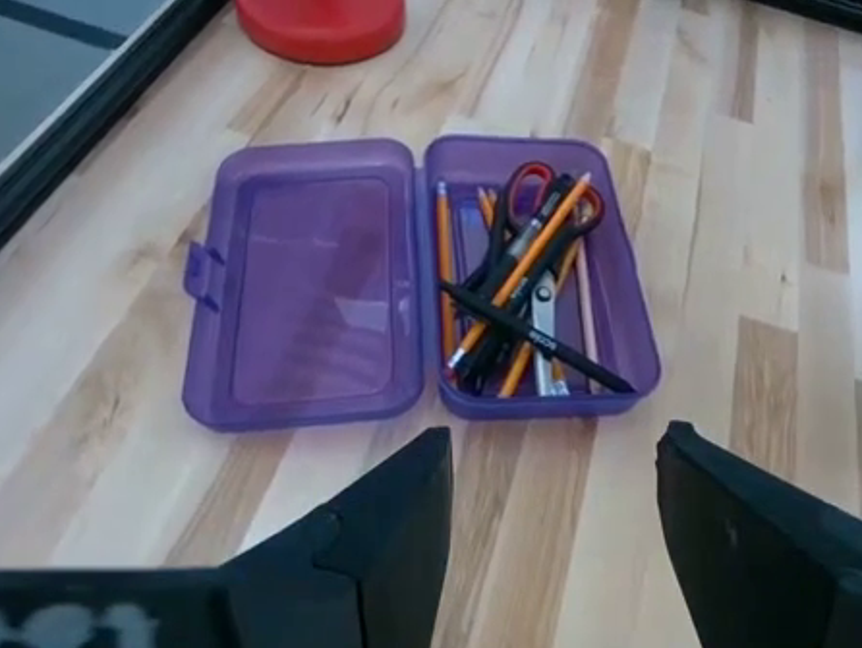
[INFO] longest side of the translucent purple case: 11.4 inches
